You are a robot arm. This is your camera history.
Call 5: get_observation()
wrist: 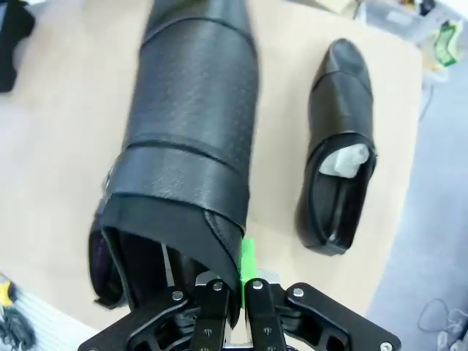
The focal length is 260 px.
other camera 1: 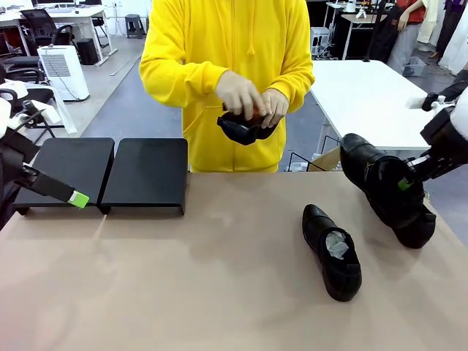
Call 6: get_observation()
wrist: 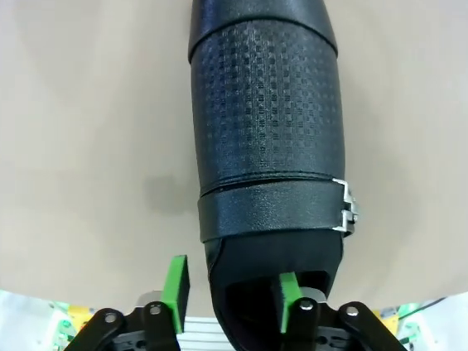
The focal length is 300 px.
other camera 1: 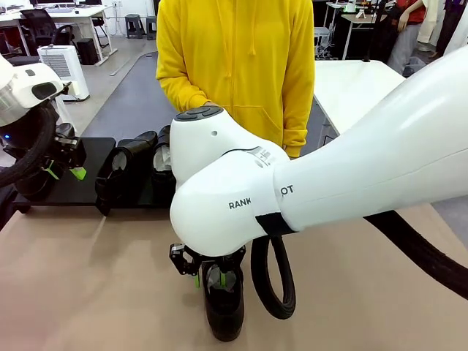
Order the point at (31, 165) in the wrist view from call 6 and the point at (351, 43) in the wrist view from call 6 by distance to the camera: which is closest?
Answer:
the point at (351, 43) in the wrist view from call 6
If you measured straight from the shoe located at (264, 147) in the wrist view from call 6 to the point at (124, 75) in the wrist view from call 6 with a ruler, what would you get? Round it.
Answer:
approx. 0.11 m
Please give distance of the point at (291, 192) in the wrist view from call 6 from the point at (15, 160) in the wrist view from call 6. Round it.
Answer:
approx. 0.22 m
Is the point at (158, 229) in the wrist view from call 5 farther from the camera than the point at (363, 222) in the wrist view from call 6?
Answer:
nope
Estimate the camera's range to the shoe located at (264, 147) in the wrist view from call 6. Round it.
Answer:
approx. 0.13 m
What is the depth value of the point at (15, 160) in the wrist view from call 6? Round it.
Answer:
approx. 0.20 m
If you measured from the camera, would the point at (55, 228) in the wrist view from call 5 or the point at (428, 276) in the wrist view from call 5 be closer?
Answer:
the point at (55, 228) in the wrist view from call 5
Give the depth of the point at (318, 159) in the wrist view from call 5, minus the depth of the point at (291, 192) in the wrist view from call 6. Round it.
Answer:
0.13 m
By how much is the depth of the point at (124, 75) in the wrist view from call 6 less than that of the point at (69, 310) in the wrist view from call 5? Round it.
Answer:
0.20 m
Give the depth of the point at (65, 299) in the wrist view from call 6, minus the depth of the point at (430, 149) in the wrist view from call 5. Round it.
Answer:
-0.88 m
